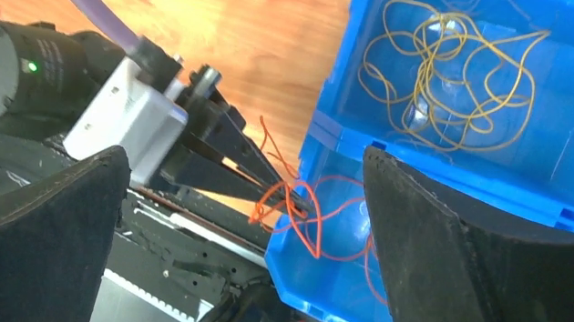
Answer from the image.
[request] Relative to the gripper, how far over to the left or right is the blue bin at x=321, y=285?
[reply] 66 mm right
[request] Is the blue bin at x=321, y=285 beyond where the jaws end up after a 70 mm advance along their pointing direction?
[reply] no
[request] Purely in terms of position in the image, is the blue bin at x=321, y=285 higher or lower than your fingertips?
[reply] lower
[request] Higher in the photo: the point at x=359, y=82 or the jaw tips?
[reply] the point at x=359, y=82
